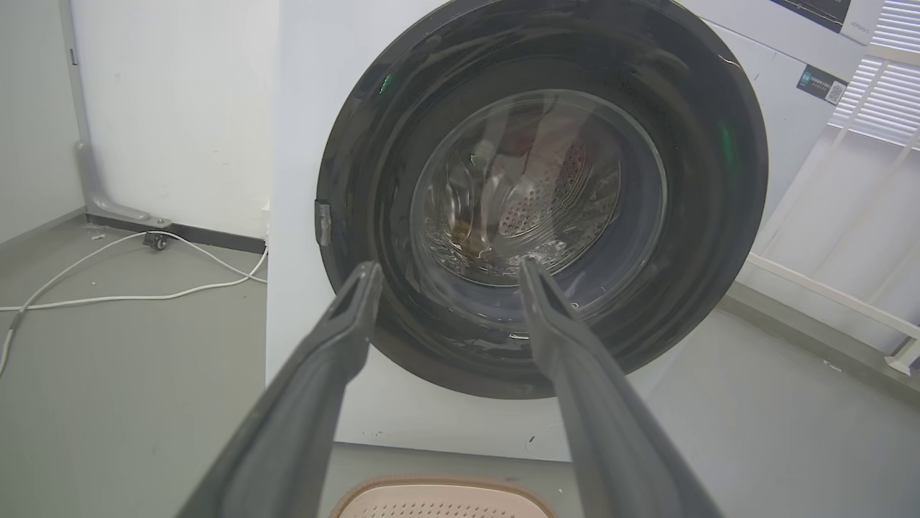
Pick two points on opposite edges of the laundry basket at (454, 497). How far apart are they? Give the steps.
True size ≈ 25.3 cm
Opposite edges: (342, 497), (537, 497)
Size in the image = 537 - 342 = 195 px
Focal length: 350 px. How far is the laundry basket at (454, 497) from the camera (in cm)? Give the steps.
Distance = focal length · true size / size in the image = 350 · 25.3 / 195 = 45.4 cm
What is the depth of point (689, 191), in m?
0.393
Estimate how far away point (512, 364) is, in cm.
49.1
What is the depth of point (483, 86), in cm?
33.6
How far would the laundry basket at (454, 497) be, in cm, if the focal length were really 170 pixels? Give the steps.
Distance = focal length · true size / size in the image = 170 · 25.3 / 195 = 22.1 cm
